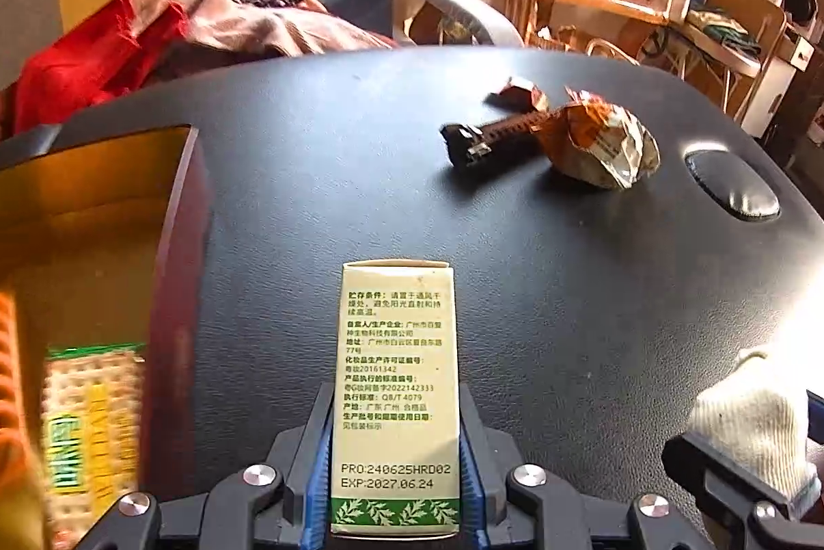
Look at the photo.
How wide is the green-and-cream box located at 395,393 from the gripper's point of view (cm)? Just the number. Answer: 3.0
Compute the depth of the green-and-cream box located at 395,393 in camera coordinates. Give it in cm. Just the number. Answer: 9.7
